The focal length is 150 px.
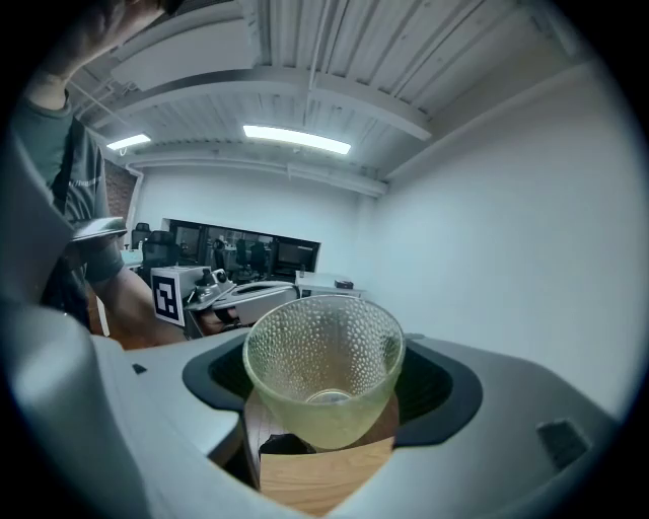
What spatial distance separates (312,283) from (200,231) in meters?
2.359

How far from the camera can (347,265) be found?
2686 millimetres

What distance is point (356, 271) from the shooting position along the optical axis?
2.513 meters

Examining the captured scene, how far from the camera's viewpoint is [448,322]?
0.884 metres

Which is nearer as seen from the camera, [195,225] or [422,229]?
[422,229]

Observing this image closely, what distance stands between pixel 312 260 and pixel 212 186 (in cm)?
224.4

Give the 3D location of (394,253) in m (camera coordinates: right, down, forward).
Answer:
(0.829, 0.001, 1.696)

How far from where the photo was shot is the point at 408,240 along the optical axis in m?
1.493

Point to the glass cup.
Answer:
(325, 370)

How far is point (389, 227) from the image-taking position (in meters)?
1.859

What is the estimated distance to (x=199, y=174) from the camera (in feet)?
6.997

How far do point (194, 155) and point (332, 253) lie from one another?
263.8cm

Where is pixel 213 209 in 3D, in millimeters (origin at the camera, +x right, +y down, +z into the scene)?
(-1896, -766, 2262)

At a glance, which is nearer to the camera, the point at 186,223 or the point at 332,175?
the point at 332,175

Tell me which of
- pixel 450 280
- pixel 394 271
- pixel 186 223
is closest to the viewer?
pixel 450 280

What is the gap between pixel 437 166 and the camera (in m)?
1.115

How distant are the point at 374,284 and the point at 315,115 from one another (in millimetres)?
2228

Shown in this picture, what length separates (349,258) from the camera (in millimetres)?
2680
